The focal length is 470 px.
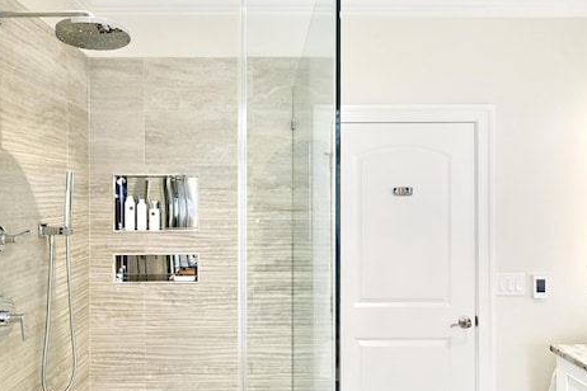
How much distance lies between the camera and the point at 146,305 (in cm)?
234

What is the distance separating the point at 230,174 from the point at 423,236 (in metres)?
1.06

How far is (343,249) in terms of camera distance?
8.20 feet

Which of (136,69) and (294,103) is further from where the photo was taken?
(136,69)

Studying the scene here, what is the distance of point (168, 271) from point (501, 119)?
188 centimetres

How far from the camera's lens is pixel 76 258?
215 centimetres

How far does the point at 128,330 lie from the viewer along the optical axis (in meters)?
2.33

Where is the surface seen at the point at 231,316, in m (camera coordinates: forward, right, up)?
(2.40, -0.32, -0.62)

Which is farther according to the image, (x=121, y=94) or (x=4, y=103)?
(x=121, y=94)

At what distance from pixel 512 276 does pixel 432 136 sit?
84 centimetres

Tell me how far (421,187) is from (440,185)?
0.10m

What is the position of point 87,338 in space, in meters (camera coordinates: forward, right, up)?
(2.28, -1.01, -0.70)

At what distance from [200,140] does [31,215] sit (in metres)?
0.87

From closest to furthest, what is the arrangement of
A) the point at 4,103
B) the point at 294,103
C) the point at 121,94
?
the point at 294,103, the point at 4,103, the point at 121,94

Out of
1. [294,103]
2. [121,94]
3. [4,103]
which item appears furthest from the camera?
[121,94]

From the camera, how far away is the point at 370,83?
2485 millimetres

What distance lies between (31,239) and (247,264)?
3.76ft

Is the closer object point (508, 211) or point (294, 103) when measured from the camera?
point (294, 103)

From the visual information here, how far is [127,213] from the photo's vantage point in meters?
2.29

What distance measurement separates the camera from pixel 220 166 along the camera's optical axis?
235 cm

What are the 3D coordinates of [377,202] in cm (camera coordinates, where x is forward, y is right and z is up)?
(251, 44, -4)

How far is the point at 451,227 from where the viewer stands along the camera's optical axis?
8.27ft

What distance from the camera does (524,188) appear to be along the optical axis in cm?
254
